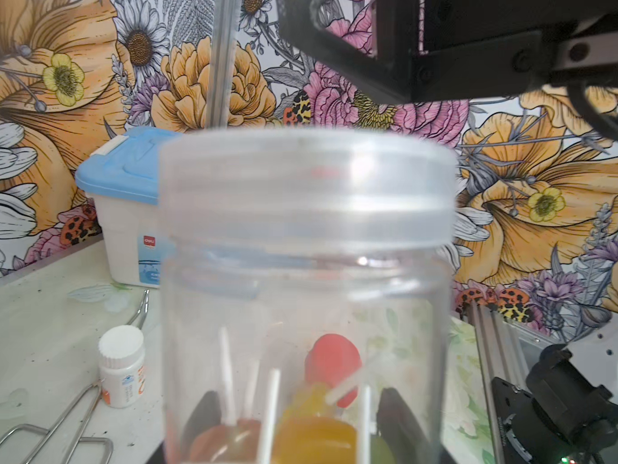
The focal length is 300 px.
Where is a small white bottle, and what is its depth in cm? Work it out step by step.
Position in the image: (122, 366)
Opposite edges: (120, 325), (124, 407)
Span in the image = √((124 - 120)² + (407 - 325)²) = 82 px
True span ≈ 9.2 cm
Distance = focal length × true span / span in the image = 300 × 9.2 / 82 = 33.7 cm
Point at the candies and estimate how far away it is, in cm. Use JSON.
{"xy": [315, 440], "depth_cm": 7.1}
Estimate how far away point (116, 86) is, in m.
0.531
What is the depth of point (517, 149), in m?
0.574
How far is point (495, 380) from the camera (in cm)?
51.4
